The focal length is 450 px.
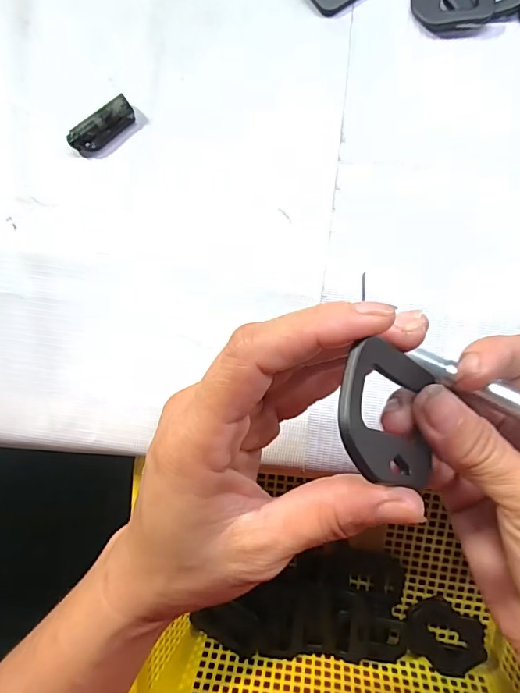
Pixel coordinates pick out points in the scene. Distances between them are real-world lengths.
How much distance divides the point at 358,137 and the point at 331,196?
35mm

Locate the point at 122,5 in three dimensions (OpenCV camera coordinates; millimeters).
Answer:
(-79, -196, 259)

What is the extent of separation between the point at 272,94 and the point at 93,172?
0.109 meters

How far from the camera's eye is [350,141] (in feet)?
0.799

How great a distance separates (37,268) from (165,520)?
0.170 m

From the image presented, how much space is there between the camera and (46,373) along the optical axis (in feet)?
0.789

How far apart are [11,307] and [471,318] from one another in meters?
0.244

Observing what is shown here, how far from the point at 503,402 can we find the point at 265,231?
14.3 cm

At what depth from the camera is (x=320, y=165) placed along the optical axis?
24.4 centimetres

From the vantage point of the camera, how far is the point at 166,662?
347mm

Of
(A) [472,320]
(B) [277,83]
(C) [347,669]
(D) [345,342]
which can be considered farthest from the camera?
(C) [347,669]

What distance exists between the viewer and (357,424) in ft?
0.408

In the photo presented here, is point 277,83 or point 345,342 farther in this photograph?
point 277,83

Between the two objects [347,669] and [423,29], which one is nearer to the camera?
[423,29]

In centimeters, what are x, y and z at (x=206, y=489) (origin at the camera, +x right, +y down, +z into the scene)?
(-1.7, 4.5, 14.1)

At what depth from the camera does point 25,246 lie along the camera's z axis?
24.9 centimetres

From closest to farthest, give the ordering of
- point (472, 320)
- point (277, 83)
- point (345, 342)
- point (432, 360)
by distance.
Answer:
point (345, 342), point (432, 360), point (472, 320), point (277, 83)

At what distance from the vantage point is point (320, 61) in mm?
249

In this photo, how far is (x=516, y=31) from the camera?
24.1 centimetres

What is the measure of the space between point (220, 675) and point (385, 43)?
452 mm

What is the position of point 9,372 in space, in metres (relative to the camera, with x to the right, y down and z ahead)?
(-0.134, 0.014, 0.242)

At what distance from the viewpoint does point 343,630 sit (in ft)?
1.189

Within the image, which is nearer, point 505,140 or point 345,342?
point 345,342
